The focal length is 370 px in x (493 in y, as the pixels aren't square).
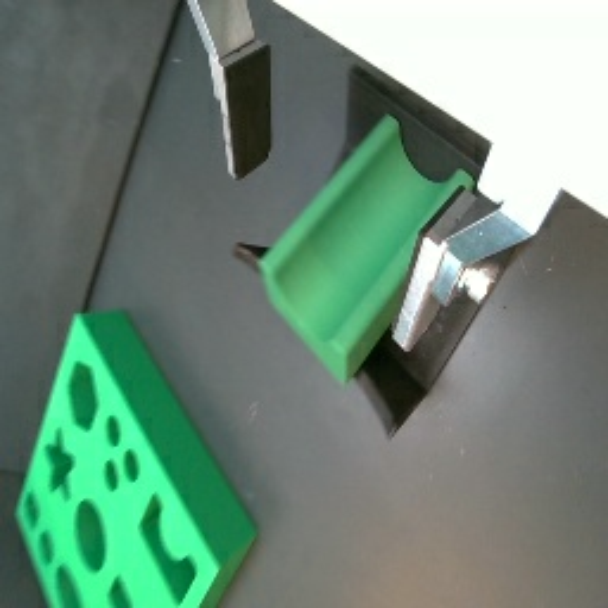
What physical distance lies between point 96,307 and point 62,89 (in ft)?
0.57

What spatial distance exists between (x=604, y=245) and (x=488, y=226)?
0.15 metres

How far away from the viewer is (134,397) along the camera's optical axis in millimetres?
333

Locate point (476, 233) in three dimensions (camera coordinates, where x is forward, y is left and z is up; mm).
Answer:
(98, -48, 14)

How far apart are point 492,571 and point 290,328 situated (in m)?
0.18

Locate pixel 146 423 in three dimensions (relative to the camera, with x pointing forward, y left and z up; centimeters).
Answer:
(32.1, 13.1, -7.6)

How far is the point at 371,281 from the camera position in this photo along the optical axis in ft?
0.64

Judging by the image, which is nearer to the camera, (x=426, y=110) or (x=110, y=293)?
(x=426, y=110)

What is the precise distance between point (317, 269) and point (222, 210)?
0.15 metres

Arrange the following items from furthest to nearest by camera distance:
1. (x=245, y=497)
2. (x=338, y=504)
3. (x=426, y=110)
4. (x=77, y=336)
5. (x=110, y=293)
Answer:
1. (x=110, y=293)
2. (x=77, y=336)
3. (x=245, y=497)
4. (x=338, y=504)
5. (x=426, y=110)

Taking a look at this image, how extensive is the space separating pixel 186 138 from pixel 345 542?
0.29 metres

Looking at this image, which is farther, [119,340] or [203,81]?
[119,340]

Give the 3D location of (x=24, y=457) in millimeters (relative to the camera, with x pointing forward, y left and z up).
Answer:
(488, 360, -150)

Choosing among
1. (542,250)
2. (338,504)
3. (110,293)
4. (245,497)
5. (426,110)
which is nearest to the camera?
(542,250)

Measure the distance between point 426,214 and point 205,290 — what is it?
0.694 feet

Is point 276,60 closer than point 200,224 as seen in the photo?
Yes

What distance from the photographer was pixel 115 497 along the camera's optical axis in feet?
1.10

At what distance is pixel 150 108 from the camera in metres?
0.37

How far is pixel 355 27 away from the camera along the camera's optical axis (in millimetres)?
81

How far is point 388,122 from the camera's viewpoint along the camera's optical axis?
21.1 cm

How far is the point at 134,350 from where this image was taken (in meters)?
0.37

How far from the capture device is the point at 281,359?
0.30 metres

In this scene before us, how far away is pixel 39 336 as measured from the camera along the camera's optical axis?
0.43 metres
